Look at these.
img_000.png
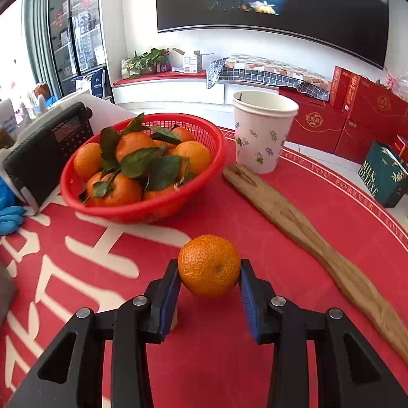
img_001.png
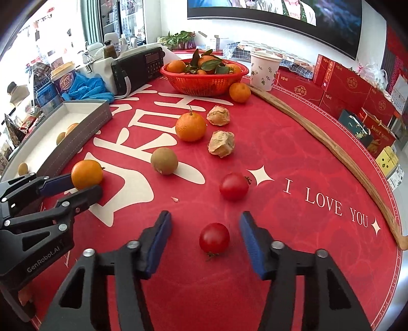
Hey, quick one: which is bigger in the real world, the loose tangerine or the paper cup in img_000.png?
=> the paper cup
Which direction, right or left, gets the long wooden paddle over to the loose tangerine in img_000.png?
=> left
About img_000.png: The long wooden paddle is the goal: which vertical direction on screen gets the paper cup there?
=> down
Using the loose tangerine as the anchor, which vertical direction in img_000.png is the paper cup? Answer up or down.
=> up
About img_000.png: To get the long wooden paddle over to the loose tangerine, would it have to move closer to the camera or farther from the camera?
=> closer
